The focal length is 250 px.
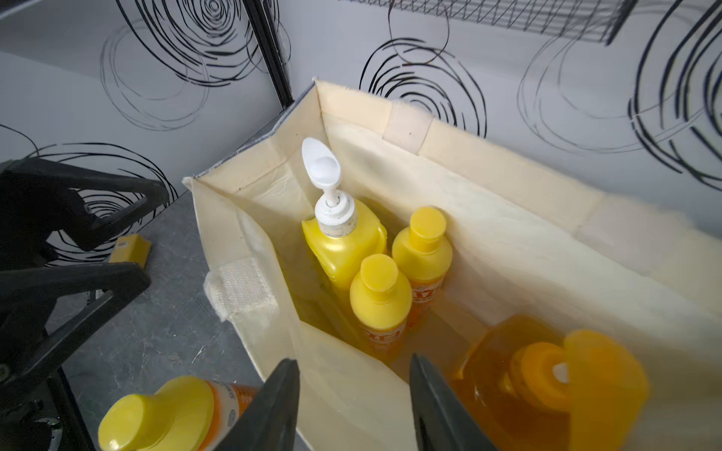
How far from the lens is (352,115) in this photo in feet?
0.772

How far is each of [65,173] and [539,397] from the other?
33.1cm

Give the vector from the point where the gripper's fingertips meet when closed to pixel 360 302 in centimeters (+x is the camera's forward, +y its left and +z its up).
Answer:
(11.1, -0.5, -0.9)

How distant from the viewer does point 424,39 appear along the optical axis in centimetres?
45.4

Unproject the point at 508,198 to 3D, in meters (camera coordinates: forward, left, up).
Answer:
(0.179, -0.110, 0.017)

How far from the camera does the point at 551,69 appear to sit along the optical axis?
1.208 ft

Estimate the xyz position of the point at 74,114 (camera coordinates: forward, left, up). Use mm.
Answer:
(463, 513, 188)

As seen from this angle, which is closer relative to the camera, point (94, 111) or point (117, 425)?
point (117, 425)

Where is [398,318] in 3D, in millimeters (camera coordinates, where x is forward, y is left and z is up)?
(203, -36, -71)

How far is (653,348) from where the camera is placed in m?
0.151

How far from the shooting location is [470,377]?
0.640ft

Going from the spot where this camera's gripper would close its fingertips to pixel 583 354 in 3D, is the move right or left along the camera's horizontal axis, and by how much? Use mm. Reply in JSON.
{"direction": "right", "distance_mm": 109}

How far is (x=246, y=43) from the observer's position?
2.104 ft

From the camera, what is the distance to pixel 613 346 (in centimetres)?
12.0

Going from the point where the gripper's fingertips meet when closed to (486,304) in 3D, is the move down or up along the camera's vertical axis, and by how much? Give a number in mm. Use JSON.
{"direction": "down", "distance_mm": 27}

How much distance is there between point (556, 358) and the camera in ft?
0.496

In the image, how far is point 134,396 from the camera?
0.522ft

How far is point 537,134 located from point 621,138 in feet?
0.338

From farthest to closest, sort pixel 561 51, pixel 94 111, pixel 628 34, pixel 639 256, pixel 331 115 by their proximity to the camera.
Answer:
pixel 94 111 → pixel 561 51 → pixel 628 34 → pixel 331 115 → pixel 639 256

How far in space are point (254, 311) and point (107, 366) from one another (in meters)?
0.442

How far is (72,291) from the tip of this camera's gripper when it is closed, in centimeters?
13.6

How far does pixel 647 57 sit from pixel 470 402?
427 millimetres

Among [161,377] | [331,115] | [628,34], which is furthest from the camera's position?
[161,377]

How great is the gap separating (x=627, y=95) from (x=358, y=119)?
38.2 centimetres

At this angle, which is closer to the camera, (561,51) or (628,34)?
(628,34)

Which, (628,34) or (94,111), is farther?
(94,111)

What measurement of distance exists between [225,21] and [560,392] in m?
0.805
